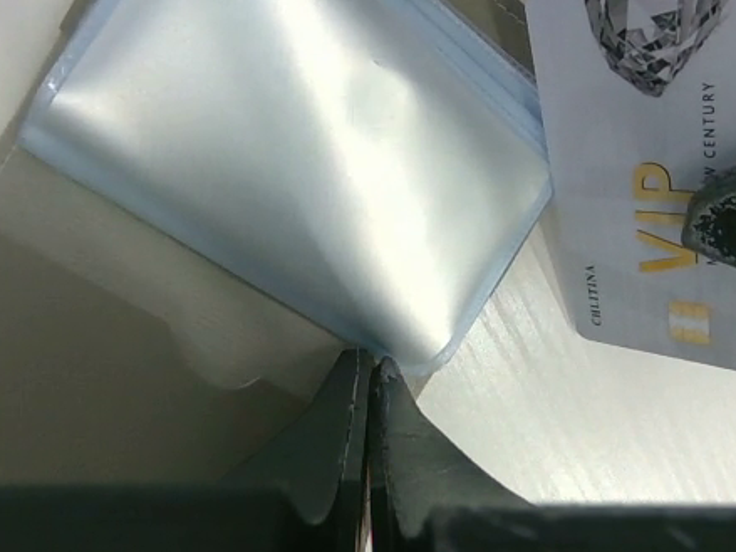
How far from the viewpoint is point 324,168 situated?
0.427 ft

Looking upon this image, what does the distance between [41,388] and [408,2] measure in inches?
4.19

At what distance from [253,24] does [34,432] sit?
9.0 cm

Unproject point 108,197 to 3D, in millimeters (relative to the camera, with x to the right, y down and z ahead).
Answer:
(-50, -15, 125)

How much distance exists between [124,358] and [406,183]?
0.067 meters

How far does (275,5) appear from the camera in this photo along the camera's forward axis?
0.122m

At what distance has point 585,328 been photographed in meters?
0.163

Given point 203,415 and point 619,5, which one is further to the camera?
point 203,415

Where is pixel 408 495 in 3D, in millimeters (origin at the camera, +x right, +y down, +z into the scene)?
(5, 25, 73)

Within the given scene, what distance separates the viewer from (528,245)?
0.162 m

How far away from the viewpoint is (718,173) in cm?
12.1

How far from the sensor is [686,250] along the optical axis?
132 mm

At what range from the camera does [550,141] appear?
140 mm

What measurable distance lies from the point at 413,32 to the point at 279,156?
0.038 meters

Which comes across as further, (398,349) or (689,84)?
(398,349)

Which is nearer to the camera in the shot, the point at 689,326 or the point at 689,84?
the point at 689,84

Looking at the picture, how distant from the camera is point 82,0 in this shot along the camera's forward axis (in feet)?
0.421

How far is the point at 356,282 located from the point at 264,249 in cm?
2.0

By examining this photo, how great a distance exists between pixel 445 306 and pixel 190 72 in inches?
2.79

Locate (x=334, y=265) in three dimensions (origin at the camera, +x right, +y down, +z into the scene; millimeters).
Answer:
(-7, -2, 135)

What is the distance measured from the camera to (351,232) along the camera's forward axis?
0.134 meters
